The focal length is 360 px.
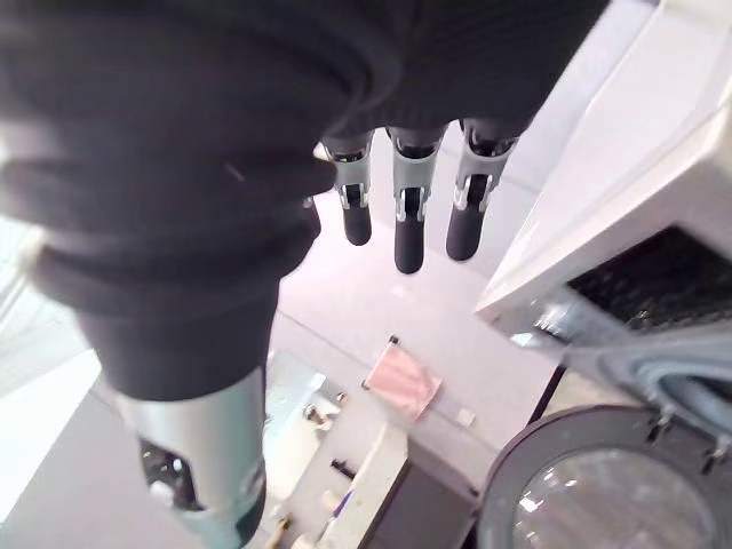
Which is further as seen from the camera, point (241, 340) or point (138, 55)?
point (241, 340)

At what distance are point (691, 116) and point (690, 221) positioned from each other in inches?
2.38

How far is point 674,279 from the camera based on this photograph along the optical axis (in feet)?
0.582

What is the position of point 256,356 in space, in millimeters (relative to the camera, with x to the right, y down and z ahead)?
(-21, 14, 81)

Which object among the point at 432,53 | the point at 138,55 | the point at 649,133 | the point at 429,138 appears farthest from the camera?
the point at 649,133

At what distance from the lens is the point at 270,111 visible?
0.169 feet

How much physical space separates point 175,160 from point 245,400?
0.056m

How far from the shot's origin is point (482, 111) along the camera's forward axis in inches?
3.17

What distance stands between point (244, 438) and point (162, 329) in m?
0.041

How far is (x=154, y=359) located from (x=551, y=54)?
94 mm

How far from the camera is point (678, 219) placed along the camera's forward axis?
15.0 cm

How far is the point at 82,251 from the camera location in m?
0.055

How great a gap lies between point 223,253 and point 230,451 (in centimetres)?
5.5

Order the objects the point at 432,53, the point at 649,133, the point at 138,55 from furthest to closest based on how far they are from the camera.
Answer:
the point at 649,133 > the point at 432,53 > the point at 138,55

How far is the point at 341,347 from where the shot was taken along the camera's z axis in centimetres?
194.6

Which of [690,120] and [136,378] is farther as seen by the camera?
[690,120]

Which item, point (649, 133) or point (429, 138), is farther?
point (649, 133)

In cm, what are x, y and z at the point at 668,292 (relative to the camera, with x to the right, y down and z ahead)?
(16.7, 0.0, 18.8)

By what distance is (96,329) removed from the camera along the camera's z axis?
6.4 centimetres

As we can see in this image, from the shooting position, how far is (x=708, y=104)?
0.510ft

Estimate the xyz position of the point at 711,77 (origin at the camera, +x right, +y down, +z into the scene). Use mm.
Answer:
(186, -110, 181)

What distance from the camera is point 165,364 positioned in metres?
0.069
